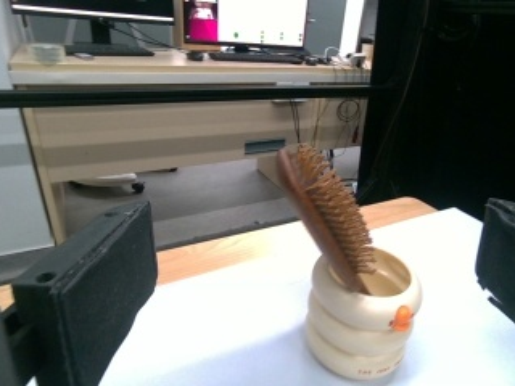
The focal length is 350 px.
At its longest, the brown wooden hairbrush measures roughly 0.116 meters.
